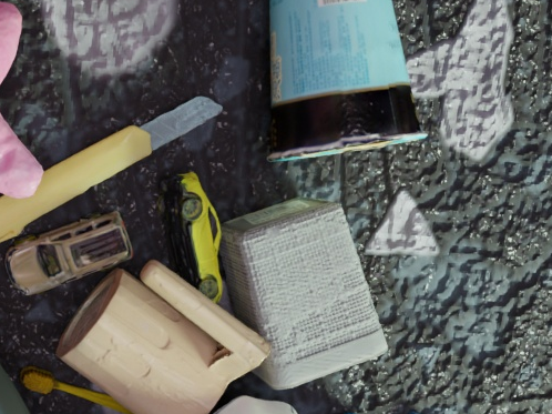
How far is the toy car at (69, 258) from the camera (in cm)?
72.7
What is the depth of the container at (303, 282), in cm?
74.0
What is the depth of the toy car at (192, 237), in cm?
73.8
